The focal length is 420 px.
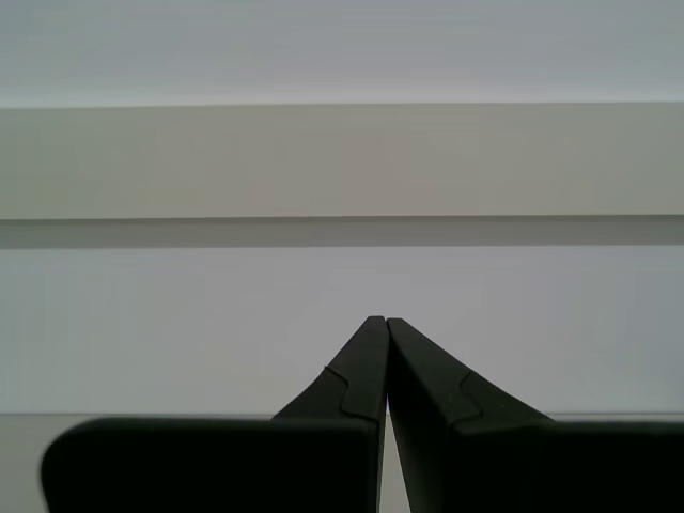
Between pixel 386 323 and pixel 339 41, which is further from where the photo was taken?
pixel 339 41

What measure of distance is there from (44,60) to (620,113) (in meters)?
0.486

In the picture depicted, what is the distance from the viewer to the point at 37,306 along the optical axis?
440 mm

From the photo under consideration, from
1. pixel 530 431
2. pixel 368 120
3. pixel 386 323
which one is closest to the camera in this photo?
pixel 530 431

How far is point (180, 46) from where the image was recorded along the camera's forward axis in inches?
13.44

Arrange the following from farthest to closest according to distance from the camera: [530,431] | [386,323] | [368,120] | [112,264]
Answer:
[112,264] → [368,120] → [386,323] → [530,431]

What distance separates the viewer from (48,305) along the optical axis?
436mm

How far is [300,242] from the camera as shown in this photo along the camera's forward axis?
44.4 cm

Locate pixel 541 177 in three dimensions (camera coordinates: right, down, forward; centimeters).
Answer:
(17.2, -7.2, 36.6)

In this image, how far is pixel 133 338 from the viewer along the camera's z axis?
441 millimetres

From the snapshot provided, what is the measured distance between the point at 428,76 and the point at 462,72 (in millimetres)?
29

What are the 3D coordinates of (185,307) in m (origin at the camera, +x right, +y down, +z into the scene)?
(-0.173, 0.052, 0.436)

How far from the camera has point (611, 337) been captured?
1.452ft

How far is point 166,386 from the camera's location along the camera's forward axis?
46.0 cm

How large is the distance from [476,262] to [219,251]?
0.276 m

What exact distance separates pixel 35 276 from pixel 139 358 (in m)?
0.139

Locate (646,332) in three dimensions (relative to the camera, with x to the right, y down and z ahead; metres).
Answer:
(0.326, 0.081, 0.447)

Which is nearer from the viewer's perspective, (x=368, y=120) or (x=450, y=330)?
(x=368, y=120)

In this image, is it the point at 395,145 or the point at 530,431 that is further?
the point at 395,145

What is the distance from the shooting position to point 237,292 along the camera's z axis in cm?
43.9

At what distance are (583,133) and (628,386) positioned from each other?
295 millimetres

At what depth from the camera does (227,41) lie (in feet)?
1.117

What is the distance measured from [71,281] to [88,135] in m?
0.167
